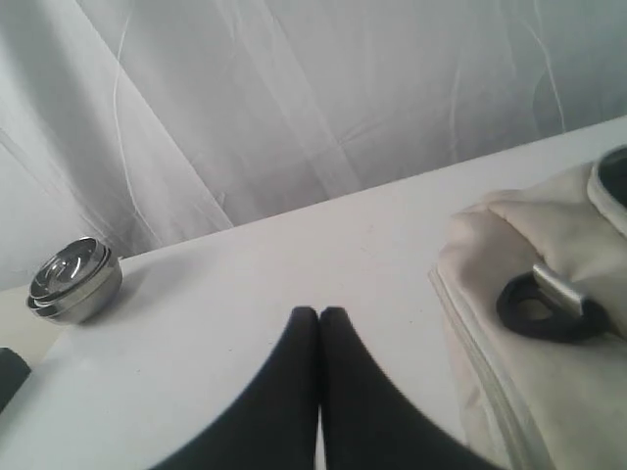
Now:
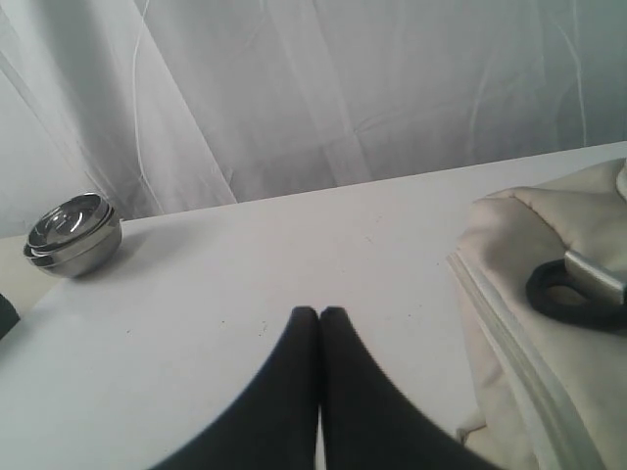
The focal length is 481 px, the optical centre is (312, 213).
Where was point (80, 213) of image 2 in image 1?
[78, 258]
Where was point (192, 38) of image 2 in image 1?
[168, 73]
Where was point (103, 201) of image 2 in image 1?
[99, 243]
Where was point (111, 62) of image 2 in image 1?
[91, 105]
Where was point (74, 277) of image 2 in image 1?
[80, 322]
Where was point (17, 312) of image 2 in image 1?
[27, 365]
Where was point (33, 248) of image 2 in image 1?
[36, 299]
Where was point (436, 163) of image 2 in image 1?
[421, 164]
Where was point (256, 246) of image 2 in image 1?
[254, 269]
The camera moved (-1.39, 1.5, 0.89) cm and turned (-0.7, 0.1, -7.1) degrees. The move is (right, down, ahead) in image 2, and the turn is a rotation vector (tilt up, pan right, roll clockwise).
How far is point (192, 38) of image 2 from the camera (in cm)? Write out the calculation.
Same point in image 1: (168, 73)
Lens distortion: small
Corrected for the turn = (168, 73) rotated by (0.7, -0.1, 7.1) degrees = (185, 50)
Disparity in y = 50 - 38 = 12 px
Pixels from centre = 50 - 213 = -163 px
Depth = (focal length × move down - pixels from centre × move ahead) / disparity = (481 × 1.5 - (-163) × 0.89) / 12 = (721.5 - (-145.07)) / 12 = 866.57 / 12 = 72.2 cm
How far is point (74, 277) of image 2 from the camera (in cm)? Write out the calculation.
Same point in image 1: (80, 322)
Lens distortion: small
Corrected for the turn = (80, 322) rotated by (0.7, -0.1, 7.1) degrees = (68, 286)
Disparity in y = 286 - 277 = 9 px, too small to triangulate
Estimated depth ≈ 75.3 cm
